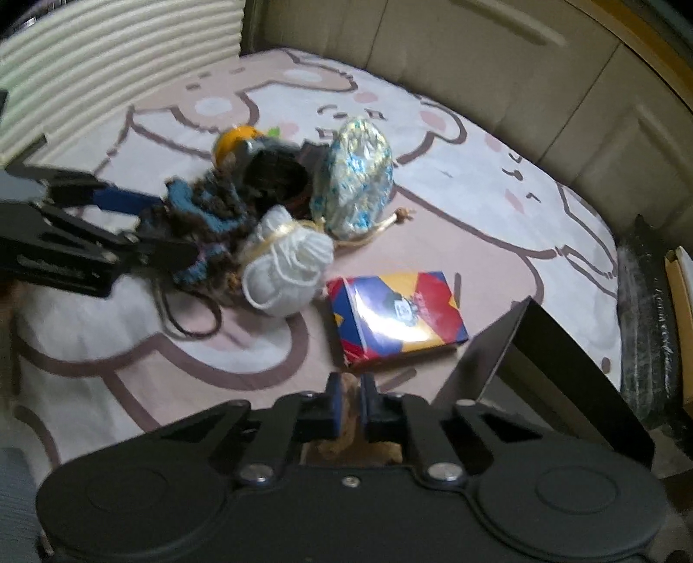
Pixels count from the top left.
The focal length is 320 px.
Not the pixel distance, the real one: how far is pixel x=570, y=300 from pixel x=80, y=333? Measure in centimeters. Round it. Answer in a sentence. From pixel x=570, y=300 to pixel x=80, y=333 it is 46cm.
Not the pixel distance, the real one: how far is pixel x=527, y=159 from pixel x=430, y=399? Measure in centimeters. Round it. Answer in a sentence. From pixel x=527, y=159 to pixel x=430, y=399 it is 46cm.
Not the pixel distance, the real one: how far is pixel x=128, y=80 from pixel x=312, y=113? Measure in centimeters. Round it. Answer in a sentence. From pixel x=128, y=80 to pixel x=312, y=113 it is 30cm.
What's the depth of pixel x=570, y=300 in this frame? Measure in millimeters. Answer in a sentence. Relative to the camera, pixel x=570, y=300 sits at a depth of 305mm.
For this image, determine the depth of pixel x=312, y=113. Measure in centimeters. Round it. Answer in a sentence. The camera sees pixel x=312, y=113 at a depth of 36cm.
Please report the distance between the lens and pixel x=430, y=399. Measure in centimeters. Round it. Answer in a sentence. Pixel x=430, y=399 appears at a camera distance of 21cm.
